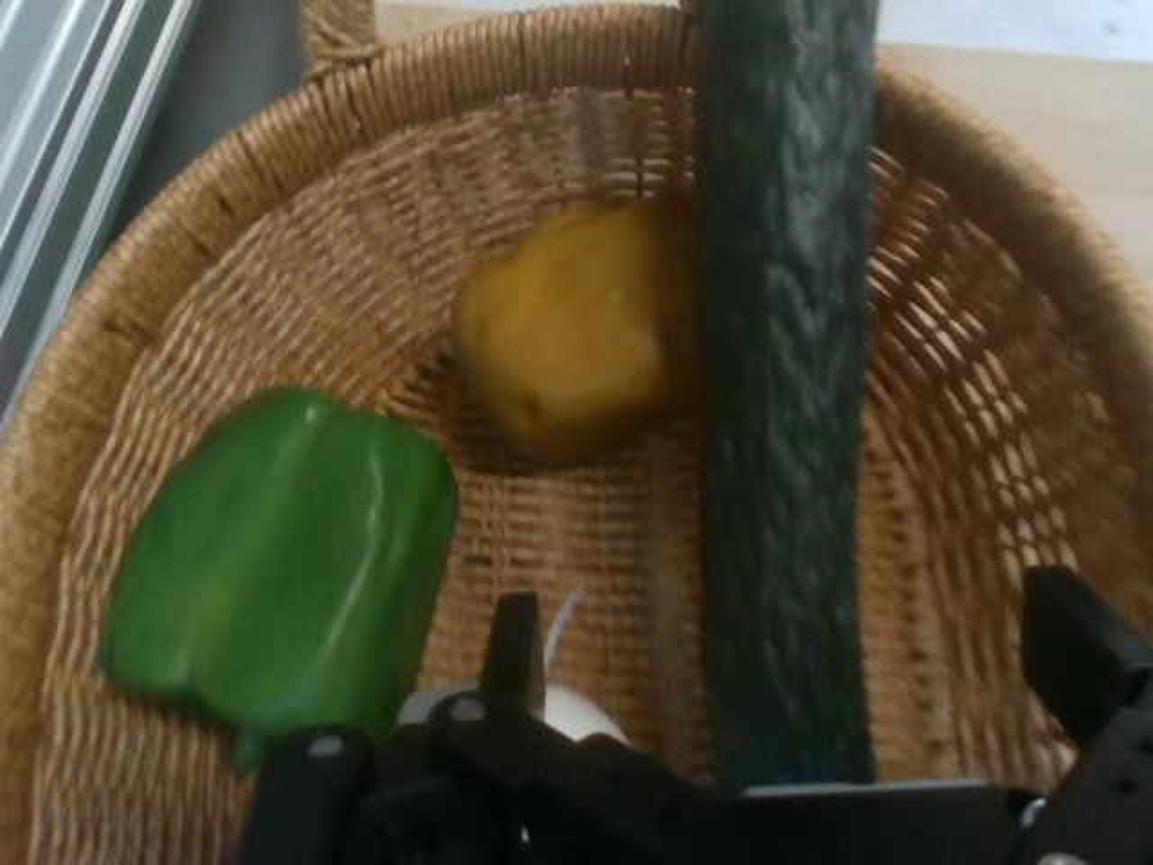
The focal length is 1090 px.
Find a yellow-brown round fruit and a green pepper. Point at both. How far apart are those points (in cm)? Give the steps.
Yellow-brown round fruit: at (568, 336), depth ~ 26.1 cm
Green pepper: at (289, 559), depth ~ 24.1 cm
Offset in the image plane ~ 8.0 cm
Depth offset = 26.1 - 24.1 = 2.0 cm
Total distance = sqrt(offset in the image plane**2 + depth offset**2) = sqrt(8.0**2 + 2.0**2) = 8.2 cm
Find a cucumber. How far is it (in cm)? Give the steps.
Position in the image: (784, 397)
Edges: (707, 395), (862, 395)
Apparent size = 862 - 707 = 155 px
True size ~ 3.0 cm
Distance = focal length * true size / apparent size = 1090 * 3.0 / 155 = 21.1 cm
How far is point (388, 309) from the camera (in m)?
0.31
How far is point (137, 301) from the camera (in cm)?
26.4
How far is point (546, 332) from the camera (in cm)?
26.2
